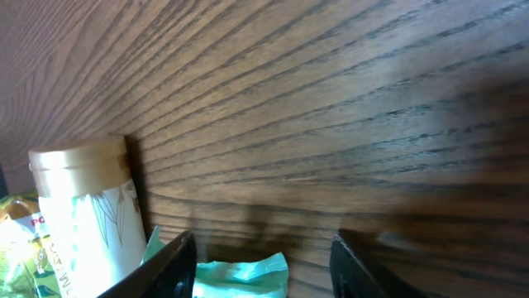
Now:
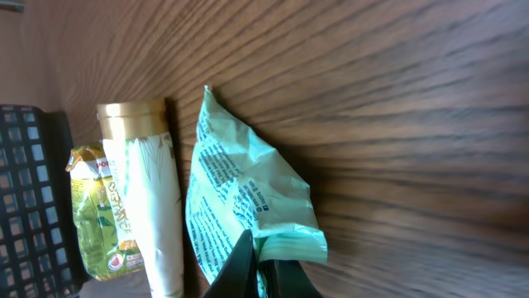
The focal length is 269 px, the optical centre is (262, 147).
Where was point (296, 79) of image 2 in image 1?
[309, 128]
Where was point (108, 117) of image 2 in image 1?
[45, 170]
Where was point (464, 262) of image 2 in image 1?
out of view
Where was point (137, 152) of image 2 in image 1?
[89, 213]
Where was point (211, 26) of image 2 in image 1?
[186, 52]
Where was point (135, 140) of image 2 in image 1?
[86, 197]
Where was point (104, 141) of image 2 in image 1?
[40, 199]
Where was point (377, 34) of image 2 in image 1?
[431, 79]
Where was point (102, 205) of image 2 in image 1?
[42, 271]
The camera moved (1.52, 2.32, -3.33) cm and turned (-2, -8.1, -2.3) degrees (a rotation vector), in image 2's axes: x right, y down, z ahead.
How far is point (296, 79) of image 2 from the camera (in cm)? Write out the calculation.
Match in image 1: (309, 128)
Lens distortion: small
Corrected for the turn = (309, 128) rotated by (2, 8.1, 2.3) degrees = (351, 120)
Shift in x = 351 - 296 = 55 px
Pixels from centre = 351 - 262 = 89 px
Depth = (focal length * move right - pixels from centre * move ahead) / shift = (269 * 1.52 - 89 * (-3.33)) / 55 = (408.88 - (-296.37)) / 55 = 705.25 / 55 = 12.8 cm
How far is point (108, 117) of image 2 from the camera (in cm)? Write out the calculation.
Match in image 1: (45, 170)
Lens distortion: small
Corrected for the turn = (45, 170) rotated by (2, 8.1, 2.3) degrees = (102, 152)
Shift in y = 152 - 117 = 35 px
Pixels from centre = 152 - 147 = 5 px
Depth = (focal length * move down - pixels from centre * move ahead) / shift = (269 * 2.32 - 5 * (-3.33)) / 35 = (624.08 - (-16.65)) / 35 = 640.73 / 35 = 18.3 cm
